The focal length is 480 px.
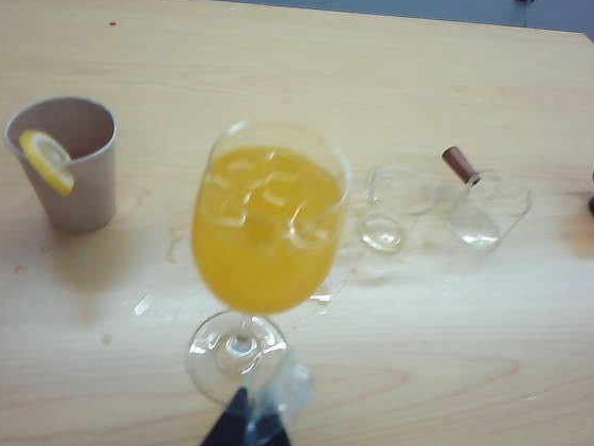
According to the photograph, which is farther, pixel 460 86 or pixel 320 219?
pixel 460 86

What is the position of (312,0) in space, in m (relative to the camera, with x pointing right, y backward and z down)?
(0.063, -1.883, -0.875)

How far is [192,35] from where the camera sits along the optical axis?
2.056 feet

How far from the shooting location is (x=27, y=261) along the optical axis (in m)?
0.381

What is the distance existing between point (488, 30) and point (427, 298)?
57.7 cm

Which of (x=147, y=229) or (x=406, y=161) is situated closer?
(x=147, y=229)

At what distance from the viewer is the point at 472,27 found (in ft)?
2.622

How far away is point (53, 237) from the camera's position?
0.398 meters

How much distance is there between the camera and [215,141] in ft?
1.665

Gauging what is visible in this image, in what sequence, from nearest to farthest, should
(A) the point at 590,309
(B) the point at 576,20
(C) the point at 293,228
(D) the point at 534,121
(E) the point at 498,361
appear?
(C) the point at 293,228
(E) the point at 498,361
(A) the point at 590,309
(D) the point at 534,121
(B) the point at 576,20

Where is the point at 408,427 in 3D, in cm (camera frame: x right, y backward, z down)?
(8.0, -35.1, 14.8)

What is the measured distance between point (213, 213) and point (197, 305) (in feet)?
0.615

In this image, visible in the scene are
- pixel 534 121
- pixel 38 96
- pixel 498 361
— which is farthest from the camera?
pixel 534 121

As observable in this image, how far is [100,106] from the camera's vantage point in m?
0.374

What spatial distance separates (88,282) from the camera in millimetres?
379

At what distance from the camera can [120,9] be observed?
2.083ft

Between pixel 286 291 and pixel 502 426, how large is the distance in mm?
242

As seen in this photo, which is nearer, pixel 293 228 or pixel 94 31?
pixel 293 228

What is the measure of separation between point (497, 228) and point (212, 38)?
0.426 m

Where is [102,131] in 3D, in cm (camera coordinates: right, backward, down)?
(-15.6, -38.6, -7.3)

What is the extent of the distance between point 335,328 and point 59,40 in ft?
1.531

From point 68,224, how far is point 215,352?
160mm

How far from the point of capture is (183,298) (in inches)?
15.13
